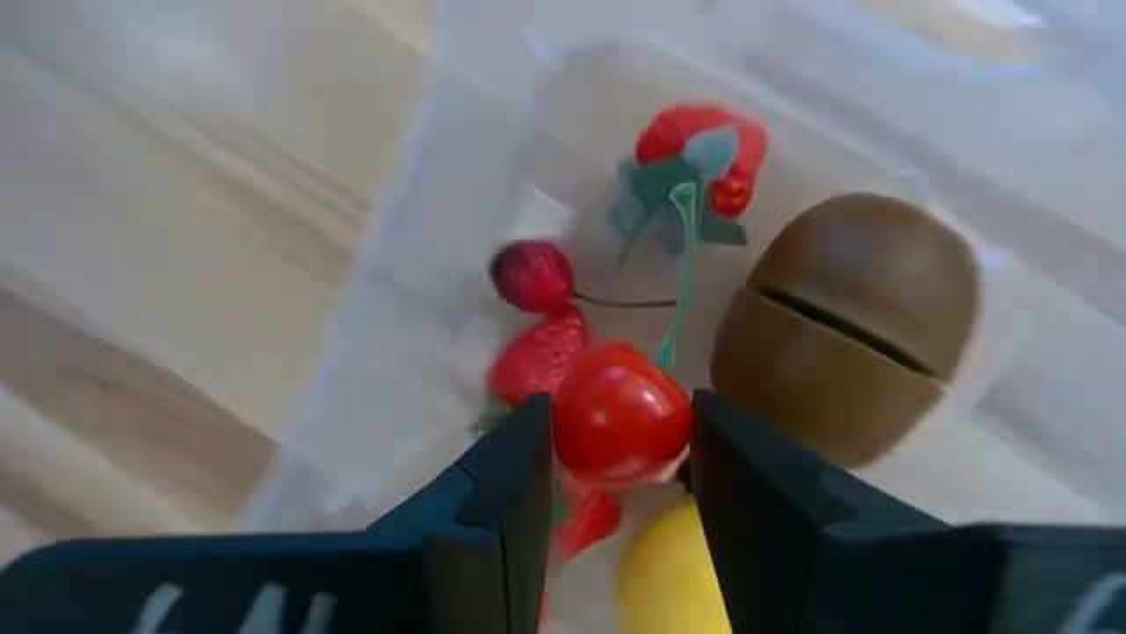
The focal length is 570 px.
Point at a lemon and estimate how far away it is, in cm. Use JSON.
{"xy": [671, 599], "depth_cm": 14.6}
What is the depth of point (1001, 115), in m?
0.152
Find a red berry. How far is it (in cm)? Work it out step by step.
Position in the image: (530, 266)
Edge pixels: (491, 275), (572, 275)
Size in the image = 572 - 491 = 81 px
Actual size ≈ 2.4 cm
Depth = focal length · actual size / size in the image = 570 · 2.4 / 81 = 16.9 cm
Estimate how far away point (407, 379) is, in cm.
18.7
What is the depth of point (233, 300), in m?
0.192
